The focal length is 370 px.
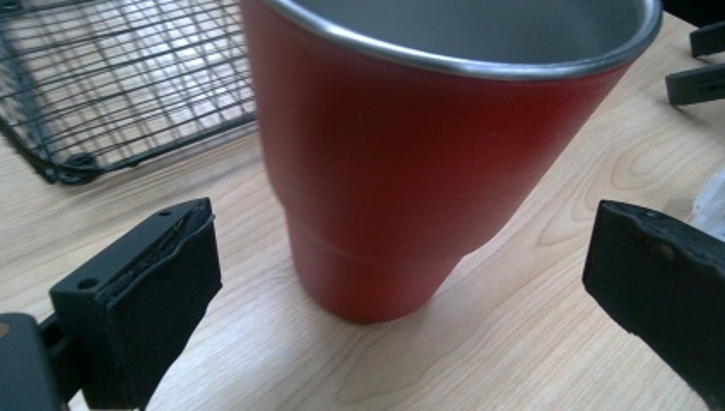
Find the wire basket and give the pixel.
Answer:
[111, 84]

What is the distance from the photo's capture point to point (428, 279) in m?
0.13

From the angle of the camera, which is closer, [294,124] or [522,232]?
[294,124]

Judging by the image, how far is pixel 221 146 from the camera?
0.21m

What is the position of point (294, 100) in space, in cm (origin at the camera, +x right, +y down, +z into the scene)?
(-1.3, -2.0, 7.1)

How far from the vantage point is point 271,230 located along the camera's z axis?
18.4 cm

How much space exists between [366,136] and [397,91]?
0.48 inches

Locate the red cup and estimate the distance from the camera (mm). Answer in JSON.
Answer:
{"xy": [409, 172], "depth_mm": 73}

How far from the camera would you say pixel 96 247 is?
0.17 m

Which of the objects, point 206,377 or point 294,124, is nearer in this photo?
point 294,124

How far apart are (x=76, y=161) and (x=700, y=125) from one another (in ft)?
1.36

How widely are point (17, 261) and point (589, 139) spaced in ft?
1.08

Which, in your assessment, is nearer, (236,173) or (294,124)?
(294,124)

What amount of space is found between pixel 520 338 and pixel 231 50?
0.26 m

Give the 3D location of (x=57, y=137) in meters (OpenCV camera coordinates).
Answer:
(-0.166, -0.037, 0.200)

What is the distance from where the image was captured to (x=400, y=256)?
0.323 feet

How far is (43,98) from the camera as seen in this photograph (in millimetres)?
215

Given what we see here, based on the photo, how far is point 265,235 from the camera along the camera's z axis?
182 mm

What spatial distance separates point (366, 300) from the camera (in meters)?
0.14
